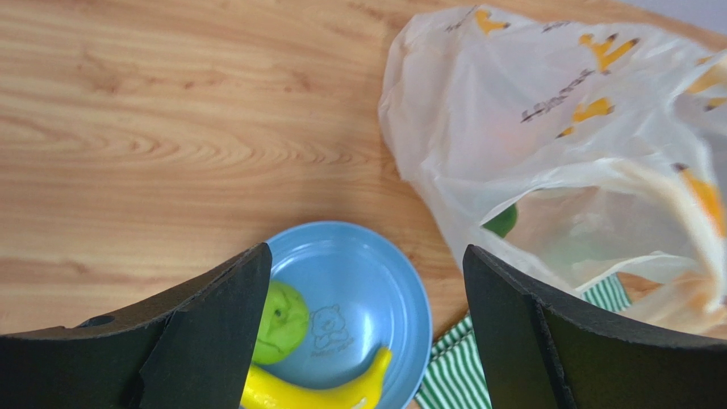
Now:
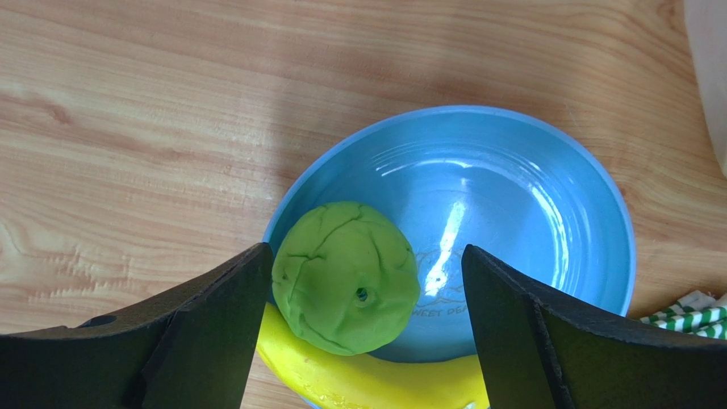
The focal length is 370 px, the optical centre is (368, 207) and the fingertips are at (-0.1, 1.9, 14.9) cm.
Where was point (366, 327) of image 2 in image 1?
[282, 330]
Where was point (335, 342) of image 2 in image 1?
[267, 343]
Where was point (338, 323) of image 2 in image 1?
[267, 330]
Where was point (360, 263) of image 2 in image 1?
[273, 295]
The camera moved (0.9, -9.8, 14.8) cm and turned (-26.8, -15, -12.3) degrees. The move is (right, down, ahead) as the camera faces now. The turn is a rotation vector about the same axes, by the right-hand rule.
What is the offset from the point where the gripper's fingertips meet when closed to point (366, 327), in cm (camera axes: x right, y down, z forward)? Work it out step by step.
In image 1: (282, 330)
Lens distortion: small
Corrected for the turn = (282, 330) rotated by (26.8, 15, 12.3) degrees = (378, 142)
Parallax in y = 142 - 327 = -185 px
Pixels from centre = 142 - 207 = -65 px
Depth = (focal length · move down - pixels from centre · move ahead) / parallax = (370 · (-9.8) - (-65) · 14.8) / (-185) = (-3626 - (-962)) / (-185) = -2664 / (-185) = 14.4 cm
Right of the camera = (x - centre x) · depth / focal length = (366 - 368) · 14.4 / 370 = -0.1 cm
Down from the camera = (y - centre y) · depth / focal length = (327 - 207) · 14.4 / 370 = 4.7 cm
From the fingertips = (right, down, depth) - fingertips = (-0.1, 4.7, 14.4) - (-0.1, 1.9, 14.9) = (0.0, 2.8, -0.5) cm
Between the fingers? maybe
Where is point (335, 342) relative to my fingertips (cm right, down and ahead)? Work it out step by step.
In image 1: (267, 343)
Lens distortion: small
Corrected for the turn = (267, 343) rotated by (26.8, 15, 12.3) degrees = (363, 150)
Parallax in y = 150 - 342 = -192 px
Pixels from centre = 150 - 207 = -57 px
Depth = (focal length · move down - pixels from centre · move ahead) / parallax = (370 · (-9.8) - (-57) · 14.8) / (-192) = (-3626 - (-843.6)) / (-192) = -2782.4 / (-192) = 14.5 cm
Right of the camera = (x - centre x) · depth / focal length = (335 - 368) · 14.5 / 370 = -1.3 cm
Down from the camera = (y - centre y) · depth / focal length = (342 - 207) · 14.5 / 370 = 5.3 cm
From the fingertips = (right, down, depth) - fingertips = (-1.3, 5.3, 14.5) - (-0.1, 1.9, 14.9) = (-1.2, 3.4, -0.4) cm
Between the fingers? no
